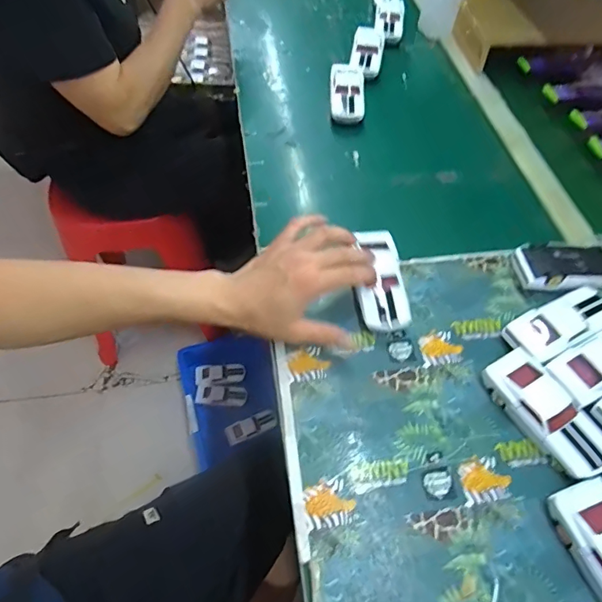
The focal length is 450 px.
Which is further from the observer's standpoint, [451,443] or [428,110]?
[428,110]

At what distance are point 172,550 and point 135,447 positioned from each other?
0.810 meters

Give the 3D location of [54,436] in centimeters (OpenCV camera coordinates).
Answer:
(-67.9, 37.6, 127.6)

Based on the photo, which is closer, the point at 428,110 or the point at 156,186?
the point at 428,110

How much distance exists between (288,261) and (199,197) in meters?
0.625

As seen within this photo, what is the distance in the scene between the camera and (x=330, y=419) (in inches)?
17.33

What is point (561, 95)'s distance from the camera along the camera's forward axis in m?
0.751

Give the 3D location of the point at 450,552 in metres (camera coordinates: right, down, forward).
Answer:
(0.126, 0.213, 0.368)

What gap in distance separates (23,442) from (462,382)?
4.116 feet

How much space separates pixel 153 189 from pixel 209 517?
0.654 meters

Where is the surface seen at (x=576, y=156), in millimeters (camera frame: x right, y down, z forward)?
(446, -232, 726)

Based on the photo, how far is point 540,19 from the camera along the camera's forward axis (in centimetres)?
86.9

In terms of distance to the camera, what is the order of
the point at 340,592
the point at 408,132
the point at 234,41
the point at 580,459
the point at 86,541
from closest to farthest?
the point at 340,592 < the point at 580,459 < the point at 86,541 < the point at 408,132 < the point at 234,41

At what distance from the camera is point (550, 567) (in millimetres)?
361

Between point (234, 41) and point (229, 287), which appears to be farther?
point (234, 41)

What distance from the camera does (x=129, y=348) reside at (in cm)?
132.3

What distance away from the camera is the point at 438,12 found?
875 millimetres

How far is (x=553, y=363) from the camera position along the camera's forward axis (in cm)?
44.6

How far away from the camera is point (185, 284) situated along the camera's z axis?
43.7 centimetres

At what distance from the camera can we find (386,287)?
503 mm

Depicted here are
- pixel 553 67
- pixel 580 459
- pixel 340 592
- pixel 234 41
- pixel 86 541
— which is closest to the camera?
pixel 340 592

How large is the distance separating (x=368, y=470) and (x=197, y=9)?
743 millimetres

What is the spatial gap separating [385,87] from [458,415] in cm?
57.3
